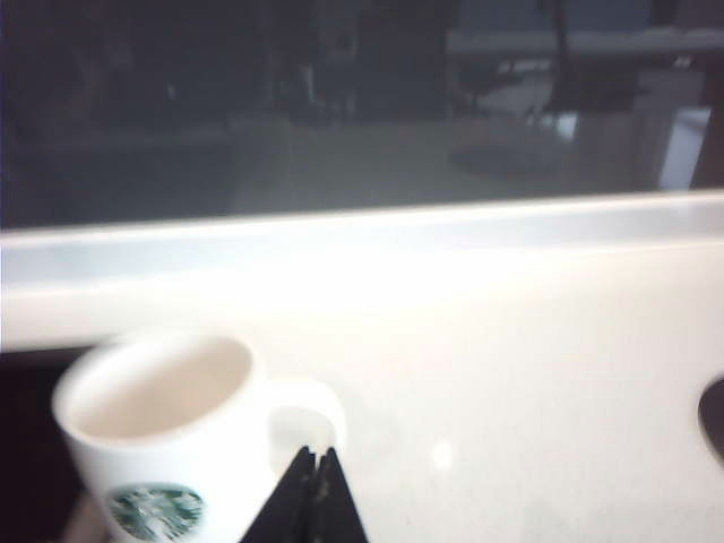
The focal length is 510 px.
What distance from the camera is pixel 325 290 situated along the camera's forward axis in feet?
1.636

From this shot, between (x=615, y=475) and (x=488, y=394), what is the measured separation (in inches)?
3.61

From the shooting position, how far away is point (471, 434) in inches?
12.73

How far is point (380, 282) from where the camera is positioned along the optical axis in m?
0.512

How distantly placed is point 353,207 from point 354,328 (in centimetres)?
15.3

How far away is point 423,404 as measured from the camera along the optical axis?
13.76 inches

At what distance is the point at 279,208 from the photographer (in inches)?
20.81

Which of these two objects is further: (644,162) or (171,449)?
(644,162)

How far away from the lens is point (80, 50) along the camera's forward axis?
0.446 meters

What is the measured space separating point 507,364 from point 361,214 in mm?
223

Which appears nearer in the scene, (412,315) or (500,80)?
(412,315)

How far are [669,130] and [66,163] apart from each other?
0.606 m

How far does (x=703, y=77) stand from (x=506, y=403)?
420 millimetres

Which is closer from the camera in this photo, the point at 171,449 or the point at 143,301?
the point at 171,449

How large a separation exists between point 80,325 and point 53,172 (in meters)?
0.152

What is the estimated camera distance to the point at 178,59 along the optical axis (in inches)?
18.06

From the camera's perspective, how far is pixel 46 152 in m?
0.477

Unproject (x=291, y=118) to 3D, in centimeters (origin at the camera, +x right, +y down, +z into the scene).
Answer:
(-7.4, -14.5, 49.2)

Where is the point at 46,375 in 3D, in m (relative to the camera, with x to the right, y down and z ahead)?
(-0.237, 0.078, 0.381)

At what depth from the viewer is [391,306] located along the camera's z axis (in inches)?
18.49

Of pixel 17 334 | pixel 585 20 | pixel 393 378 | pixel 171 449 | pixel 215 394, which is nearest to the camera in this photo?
pixel 171 449

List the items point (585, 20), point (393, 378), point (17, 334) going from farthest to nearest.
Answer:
point (585, 20) > point (17, 334) > point (393, 378)

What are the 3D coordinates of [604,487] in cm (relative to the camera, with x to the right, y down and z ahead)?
(13.1, 12.0, 28.6)
